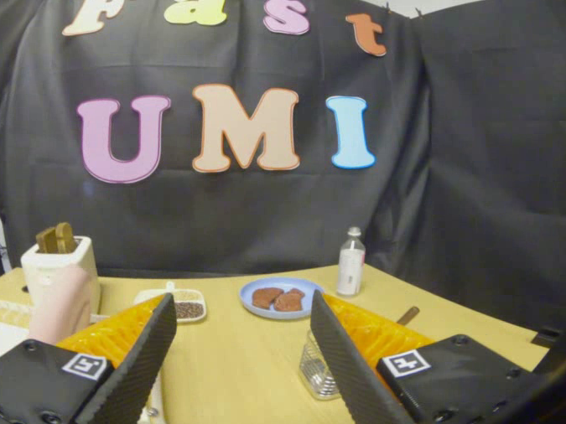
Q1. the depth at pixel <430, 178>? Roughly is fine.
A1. about 1.15 m

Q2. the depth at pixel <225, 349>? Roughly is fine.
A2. about 0.44 m

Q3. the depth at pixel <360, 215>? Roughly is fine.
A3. about 1.06 m

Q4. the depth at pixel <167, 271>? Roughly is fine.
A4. about 0.87 m

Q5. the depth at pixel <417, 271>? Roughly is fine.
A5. about 1.22 m

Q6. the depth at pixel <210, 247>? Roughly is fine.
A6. about 0.92 m

